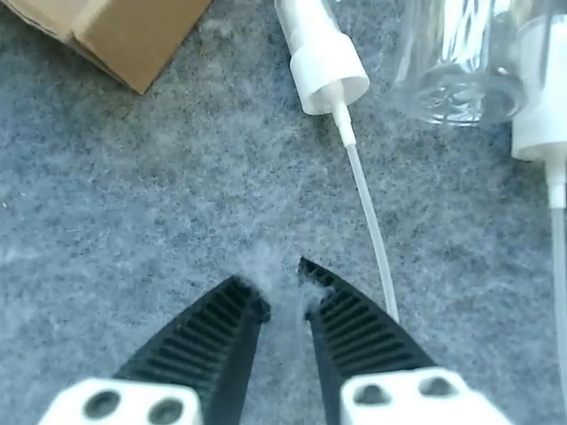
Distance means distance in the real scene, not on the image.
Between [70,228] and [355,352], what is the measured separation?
0.11 meters

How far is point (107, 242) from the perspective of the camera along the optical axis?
0.474ft

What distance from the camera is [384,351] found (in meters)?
0.09

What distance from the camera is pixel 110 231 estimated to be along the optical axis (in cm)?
14.5

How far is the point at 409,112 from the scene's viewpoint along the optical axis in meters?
0.13

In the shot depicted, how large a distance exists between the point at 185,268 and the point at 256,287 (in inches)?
1.13

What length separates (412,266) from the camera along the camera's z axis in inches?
5.16

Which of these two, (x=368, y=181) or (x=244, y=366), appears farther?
(x=368, y=181)

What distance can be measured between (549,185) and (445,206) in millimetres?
30

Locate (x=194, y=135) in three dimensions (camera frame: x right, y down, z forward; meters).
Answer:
(-0.032, -0.027, 0.144)

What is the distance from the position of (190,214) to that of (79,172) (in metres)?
0.05

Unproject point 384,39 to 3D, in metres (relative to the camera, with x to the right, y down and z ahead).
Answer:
(0.035, -0.060, 0.139)

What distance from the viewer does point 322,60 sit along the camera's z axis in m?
0.12

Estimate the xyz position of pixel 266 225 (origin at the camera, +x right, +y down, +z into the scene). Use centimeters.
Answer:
(-0.6, 0.5, 13.8)

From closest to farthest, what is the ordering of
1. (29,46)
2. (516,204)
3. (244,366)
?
(244,366)
(516,204)
(29,46)

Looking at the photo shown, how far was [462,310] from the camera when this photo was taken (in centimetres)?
12.8

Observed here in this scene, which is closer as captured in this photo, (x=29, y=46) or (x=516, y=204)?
(x=516, y=204)

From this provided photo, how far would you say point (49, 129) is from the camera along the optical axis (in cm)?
15.2

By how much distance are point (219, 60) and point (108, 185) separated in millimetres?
61

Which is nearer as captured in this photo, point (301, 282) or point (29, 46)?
point (301, 282)

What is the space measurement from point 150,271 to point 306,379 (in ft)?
0.21

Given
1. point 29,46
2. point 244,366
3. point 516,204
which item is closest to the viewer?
point 244,366

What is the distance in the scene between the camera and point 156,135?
14.6 centimetres
